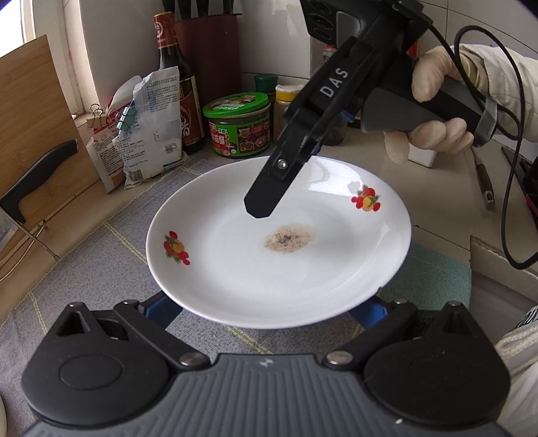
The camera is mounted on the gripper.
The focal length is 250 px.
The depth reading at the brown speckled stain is 17.8 centimeters.
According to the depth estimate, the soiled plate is 16.5 centimeters from the camera.
